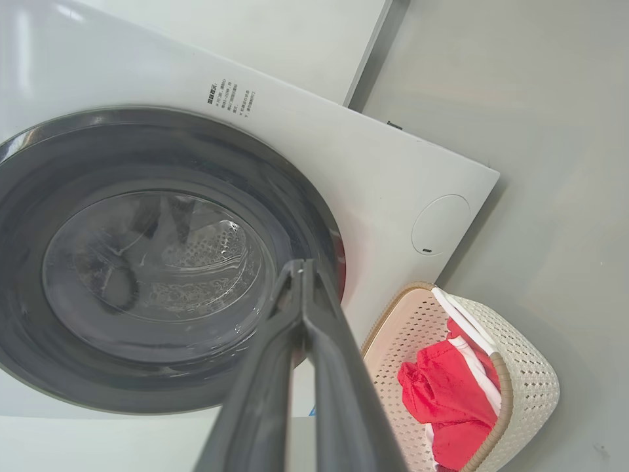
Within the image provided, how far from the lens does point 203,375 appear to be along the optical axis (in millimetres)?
535

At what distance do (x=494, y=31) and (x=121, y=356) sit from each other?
89.4cm

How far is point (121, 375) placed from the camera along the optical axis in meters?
0.50

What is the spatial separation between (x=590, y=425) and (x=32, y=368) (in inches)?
28.16

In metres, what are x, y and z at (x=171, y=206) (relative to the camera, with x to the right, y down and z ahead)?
(-0.186, -0.039, 0.424)

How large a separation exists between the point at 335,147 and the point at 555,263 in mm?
336

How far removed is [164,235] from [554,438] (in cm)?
57.2

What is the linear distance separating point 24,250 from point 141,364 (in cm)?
24.1

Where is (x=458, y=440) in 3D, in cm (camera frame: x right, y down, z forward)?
(19.6, 27.7, 41.5)

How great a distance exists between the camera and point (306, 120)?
1.338 ft

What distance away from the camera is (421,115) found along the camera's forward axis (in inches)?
31.73

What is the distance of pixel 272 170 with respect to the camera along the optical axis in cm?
39.2

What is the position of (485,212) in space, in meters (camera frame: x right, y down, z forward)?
(0.295, -0.040, 0.559)

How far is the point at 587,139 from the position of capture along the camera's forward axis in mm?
435

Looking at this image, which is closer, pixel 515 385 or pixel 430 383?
pixel 515 385

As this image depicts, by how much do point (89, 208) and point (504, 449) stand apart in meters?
0.57

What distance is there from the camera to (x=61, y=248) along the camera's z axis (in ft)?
1.30

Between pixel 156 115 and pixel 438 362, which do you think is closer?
pixel 156 115

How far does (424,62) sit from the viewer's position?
84.3 centimetres

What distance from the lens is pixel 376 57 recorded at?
3.531ft

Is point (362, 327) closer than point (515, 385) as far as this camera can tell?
No
